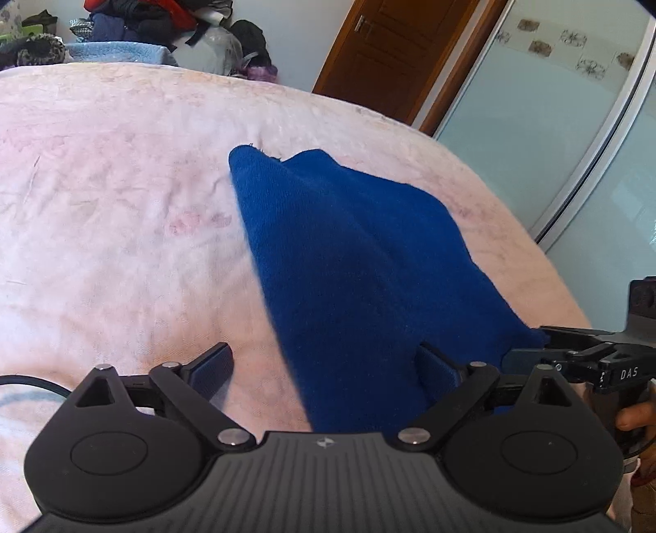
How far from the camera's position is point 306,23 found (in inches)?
64.19

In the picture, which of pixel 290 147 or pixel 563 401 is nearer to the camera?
pixel 563 401

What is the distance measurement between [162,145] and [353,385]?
10.88 inches

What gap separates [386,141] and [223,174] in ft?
1.22

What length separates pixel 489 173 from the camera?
38.42 inches

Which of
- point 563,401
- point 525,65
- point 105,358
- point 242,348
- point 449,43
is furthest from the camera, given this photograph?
point 449,43

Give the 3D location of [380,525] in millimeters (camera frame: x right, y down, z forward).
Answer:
(9, 41, 36)

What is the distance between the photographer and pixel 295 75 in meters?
1.92

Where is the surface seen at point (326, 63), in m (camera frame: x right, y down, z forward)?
(0.026, -1.561, 1.887)

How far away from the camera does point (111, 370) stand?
3.22 inches

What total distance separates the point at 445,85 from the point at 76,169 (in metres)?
1.49

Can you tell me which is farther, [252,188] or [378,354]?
[252,188]

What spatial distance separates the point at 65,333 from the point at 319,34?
2.38 metres

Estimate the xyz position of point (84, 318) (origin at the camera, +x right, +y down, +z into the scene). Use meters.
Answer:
(-0.123, 0.023, 0.122)

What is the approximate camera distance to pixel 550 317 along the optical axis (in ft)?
1.05

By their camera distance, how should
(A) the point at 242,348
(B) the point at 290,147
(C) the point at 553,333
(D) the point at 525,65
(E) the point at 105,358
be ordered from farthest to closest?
1. (D) the point at 525,65
2. (B) the point at 290,147
3. (C) the point at 553,333
4. (A) the point at 242,348
5. (E) the point at 105,358

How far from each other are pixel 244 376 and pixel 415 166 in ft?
1.50

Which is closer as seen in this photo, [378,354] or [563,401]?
[563,401]

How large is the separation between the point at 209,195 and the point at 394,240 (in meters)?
0.15

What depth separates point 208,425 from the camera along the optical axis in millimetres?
64

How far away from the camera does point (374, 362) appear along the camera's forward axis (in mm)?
143

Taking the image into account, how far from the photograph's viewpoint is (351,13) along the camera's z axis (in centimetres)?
159.5

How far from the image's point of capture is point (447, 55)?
187.1 centimetres
